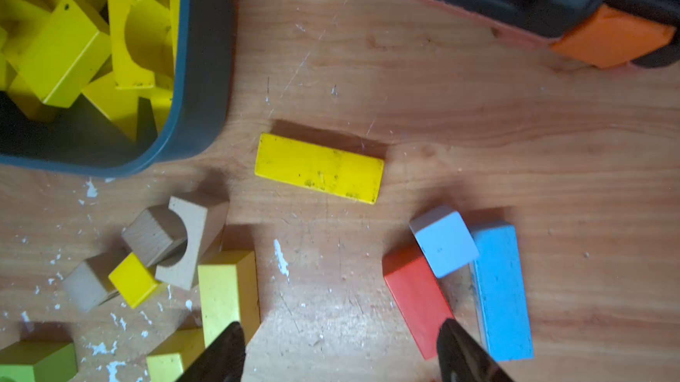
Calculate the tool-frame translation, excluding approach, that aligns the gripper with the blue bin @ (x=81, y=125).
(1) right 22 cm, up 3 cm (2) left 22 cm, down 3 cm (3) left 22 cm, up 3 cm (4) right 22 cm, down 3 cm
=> (3)
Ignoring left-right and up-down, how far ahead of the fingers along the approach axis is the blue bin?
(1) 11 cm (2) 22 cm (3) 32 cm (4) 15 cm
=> (4)
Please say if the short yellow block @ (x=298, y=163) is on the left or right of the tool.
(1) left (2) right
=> (1)
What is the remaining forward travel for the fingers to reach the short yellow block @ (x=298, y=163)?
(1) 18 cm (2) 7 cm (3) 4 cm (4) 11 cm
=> (4)
